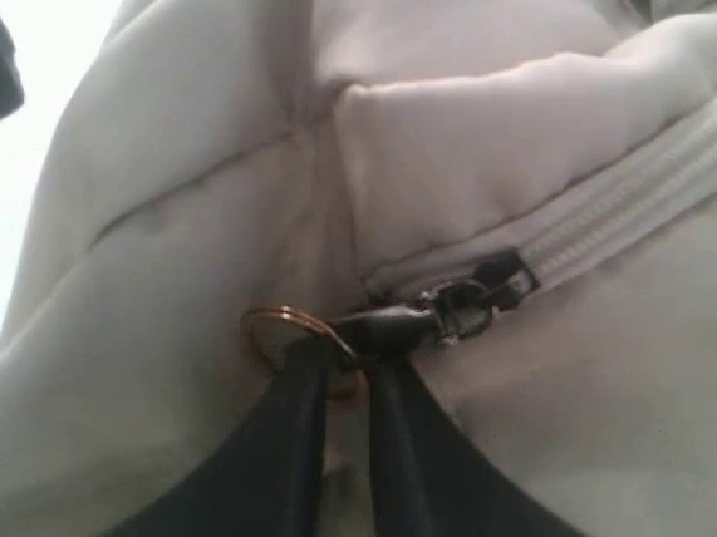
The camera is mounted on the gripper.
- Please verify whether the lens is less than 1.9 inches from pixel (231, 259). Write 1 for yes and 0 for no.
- 0
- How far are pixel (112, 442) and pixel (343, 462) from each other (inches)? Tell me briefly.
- Close to 1.7 inches.
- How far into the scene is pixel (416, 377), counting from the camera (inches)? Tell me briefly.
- 4.1 inches.
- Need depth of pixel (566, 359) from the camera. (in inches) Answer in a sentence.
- The camera is 4.7 inches from pixel (566, 359).
